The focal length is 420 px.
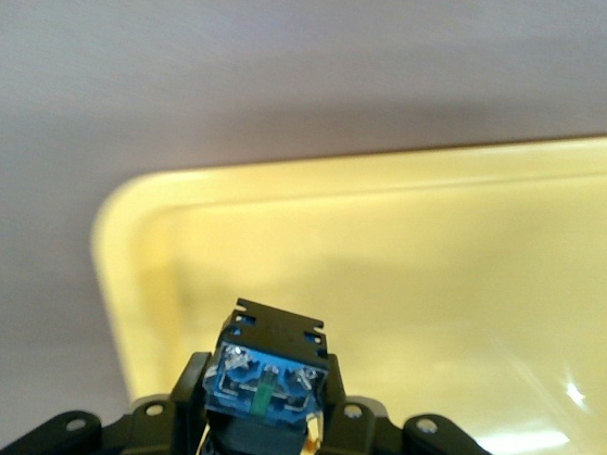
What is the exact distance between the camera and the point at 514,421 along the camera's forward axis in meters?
0.266

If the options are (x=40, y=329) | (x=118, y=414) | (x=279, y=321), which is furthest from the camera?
(x=118, y=414)

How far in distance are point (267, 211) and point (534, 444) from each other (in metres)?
0.234

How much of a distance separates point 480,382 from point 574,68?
177 millimetres

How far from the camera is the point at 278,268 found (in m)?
0.218

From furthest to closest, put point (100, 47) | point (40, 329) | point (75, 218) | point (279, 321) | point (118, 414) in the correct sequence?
point (118, 414)
point (40, 329)
point (75, 218)
point (100, 47)
point (279, 321)

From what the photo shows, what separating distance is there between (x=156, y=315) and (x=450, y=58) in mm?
179

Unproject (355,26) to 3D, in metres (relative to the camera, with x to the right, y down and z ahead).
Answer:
(0.023, -0.087, 0.181)

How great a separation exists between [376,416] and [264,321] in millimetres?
47

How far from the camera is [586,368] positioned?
254mm

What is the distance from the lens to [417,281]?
22.6 cm

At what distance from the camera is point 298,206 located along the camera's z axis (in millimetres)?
208

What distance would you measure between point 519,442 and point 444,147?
203mm

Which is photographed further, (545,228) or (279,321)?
(545,228)

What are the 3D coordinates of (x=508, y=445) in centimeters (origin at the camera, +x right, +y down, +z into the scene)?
(13.3, 14.1, 27.2)

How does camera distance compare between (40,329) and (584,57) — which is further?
(40,329)

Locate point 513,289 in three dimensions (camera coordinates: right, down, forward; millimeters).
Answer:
(115, 34, 232)

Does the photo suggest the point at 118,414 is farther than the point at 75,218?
Yes

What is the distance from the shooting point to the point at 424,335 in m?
0.238

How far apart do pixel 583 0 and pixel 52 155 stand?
248 millimetres

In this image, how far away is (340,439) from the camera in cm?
10.4

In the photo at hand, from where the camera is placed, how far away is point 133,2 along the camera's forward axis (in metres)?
0.172

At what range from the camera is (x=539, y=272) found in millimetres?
229
